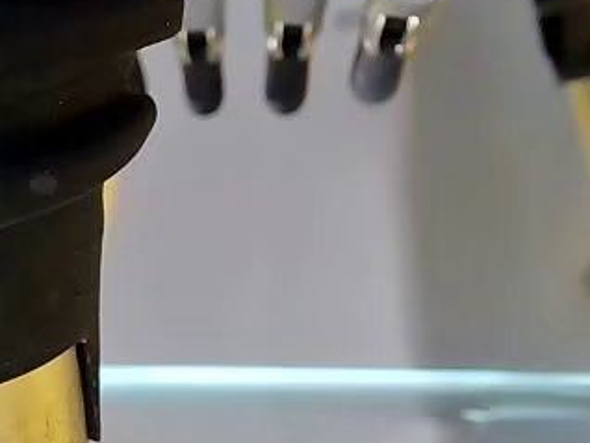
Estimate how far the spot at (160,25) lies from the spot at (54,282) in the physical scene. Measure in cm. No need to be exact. Best guess: 4cm.
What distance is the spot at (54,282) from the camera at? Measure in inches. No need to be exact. 3in from the camera.
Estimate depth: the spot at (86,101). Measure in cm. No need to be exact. Approximately 6cm.
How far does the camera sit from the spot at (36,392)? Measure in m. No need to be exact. 0.08m, roughly.
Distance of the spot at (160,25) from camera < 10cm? yes
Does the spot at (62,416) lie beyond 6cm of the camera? yes
